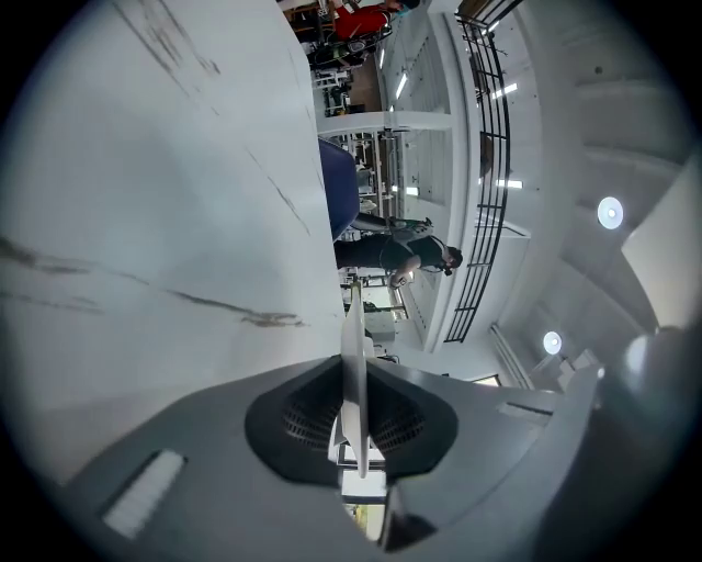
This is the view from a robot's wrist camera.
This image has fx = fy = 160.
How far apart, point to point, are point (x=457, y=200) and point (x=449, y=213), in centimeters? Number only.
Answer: 27.7
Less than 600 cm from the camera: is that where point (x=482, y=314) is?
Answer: yes
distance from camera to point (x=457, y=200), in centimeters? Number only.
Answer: 237.2
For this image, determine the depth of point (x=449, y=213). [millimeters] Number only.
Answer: 2574
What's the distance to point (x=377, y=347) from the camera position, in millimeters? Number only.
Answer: 1722
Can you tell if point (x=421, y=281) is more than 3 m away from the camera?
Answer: yes
